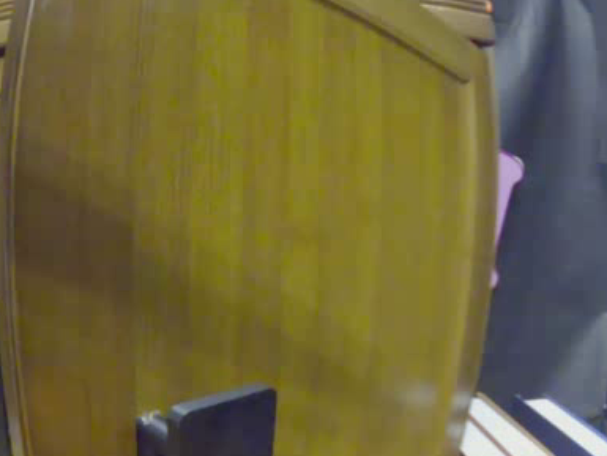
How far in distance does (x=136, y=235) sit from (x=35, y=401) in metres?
0.063

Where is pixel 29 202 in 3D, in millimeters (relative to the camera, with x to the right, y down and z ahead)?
(-71, -11, 119)

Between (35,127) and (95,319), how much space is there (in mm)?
65

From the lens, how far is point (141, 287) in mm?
144

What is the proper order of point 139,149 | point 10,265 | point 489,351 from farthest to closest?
1. point 489,351
2. point 139,149
3. point 10,265

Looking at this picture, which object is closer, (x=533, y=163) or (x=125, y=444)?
(x=125, y=444)

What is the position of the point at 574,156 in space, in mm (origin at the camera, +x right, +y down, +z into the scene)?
(560, -196, 935)

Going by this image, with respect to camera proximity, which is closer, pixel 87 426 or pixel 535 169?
pixel 87 426

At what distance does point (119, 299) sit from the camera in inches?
5.46

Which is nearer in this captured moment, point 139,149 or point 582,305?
point 139,149

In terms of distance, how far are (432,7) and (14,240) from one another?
30.3 centimetres

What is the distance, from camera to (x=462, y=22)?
305 mm

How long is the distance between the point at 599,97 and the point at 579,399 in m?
0.731

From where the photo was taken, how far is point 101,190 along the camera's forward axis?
0.444 ft

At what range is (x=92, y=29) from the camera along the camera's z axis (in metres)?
0.131

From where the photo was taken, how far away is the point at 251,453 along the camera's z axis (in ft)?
0.395

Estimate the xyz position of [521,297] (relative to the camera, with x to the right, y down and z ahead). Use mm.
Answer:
(420, 128, 897)

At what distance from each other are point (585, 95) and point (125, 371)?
113.0 centimetres

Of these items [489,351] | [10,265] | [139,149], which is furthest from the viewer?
[489,351]

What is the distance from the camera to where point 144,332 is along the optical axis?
14.3cm

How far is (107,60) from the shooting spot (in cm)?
13.6

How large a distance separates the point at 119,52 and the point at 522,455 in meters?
0.409

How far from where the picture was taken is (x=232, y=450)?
0.116 metres
